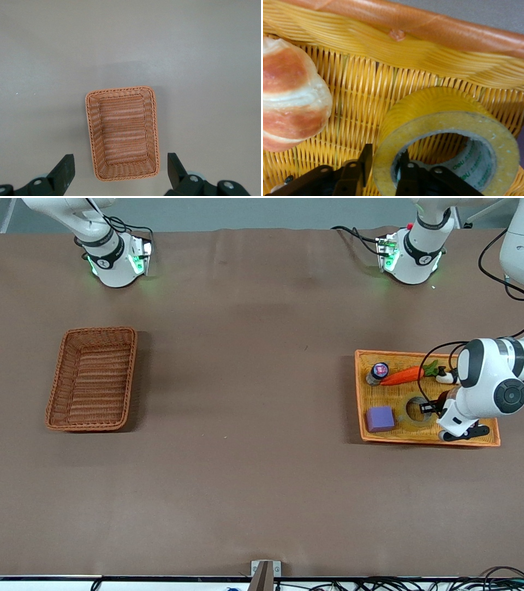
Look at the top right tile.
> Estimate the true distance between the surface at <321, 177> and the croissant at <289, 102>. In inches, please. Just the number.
2.1
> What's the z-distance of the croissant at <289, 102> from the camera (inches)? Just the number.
4.2
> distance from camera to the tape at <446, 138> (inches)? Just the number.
6.8
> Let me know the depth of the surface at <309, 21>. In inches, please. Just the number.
3.6
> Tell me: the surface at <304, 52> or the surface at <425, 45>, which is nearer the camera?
surface at <425, 45>
